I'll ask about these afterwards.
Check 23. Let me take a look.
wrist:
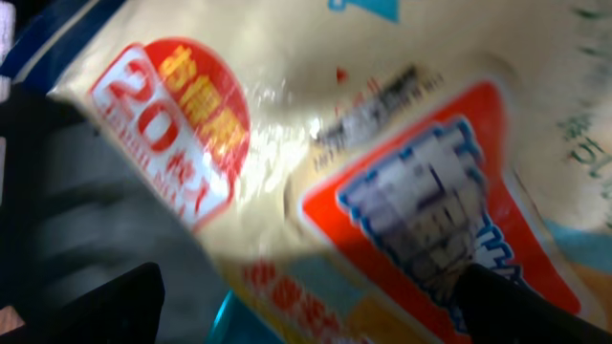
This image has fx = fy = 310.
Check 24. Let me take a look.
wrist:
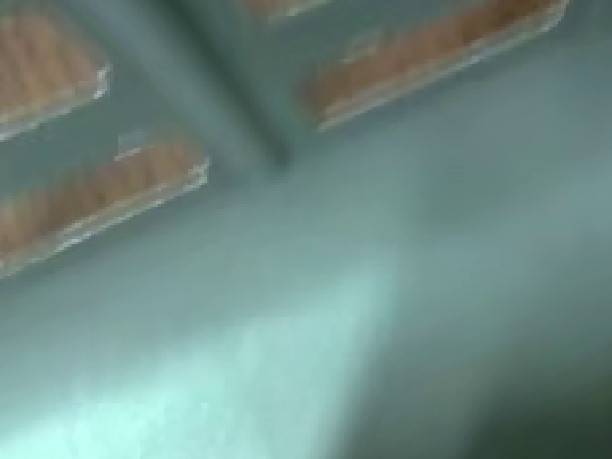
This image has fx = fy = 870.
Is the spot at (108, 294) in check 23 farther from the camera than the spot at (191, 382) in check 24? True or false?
False.
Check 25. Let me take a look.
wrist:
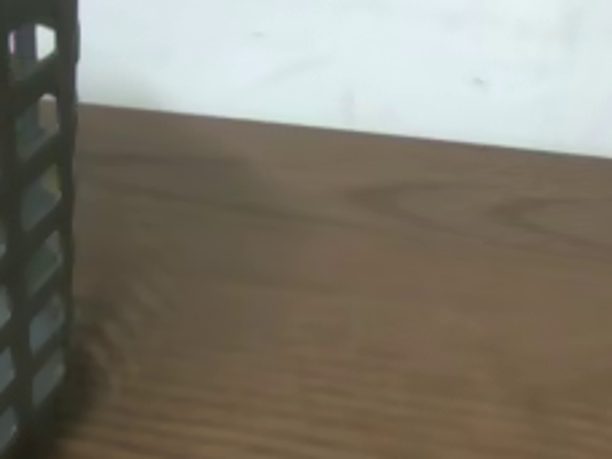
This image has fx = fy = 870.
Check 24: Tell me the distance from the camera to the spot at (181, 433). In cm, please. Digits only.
9
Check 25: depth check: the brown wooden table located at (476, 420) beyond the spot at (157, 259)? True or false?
False.
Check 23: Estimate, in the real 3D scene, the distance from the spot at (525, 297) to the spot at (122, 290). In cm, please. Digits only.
10
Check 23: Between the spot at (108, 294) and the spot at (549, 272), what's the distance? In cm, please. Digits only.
12
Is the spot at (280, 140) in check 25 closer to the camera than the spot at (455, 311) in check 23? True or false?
False.
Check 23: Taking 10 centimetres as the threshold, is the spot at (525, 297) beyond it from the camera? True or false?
False.
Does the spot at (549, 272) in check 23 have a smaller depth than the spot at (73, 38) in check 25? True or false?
True.
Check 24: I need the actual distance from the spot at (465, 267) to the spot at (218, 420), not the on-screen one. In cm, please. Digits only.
3
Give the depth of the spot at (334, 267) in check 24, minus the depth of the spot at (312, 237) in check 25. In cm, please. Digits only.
-39
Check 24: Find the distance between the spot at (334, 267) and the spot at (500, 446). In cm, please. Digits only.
3
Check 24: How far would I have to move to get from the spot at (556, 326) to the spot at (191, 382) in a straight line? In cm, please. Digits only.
4
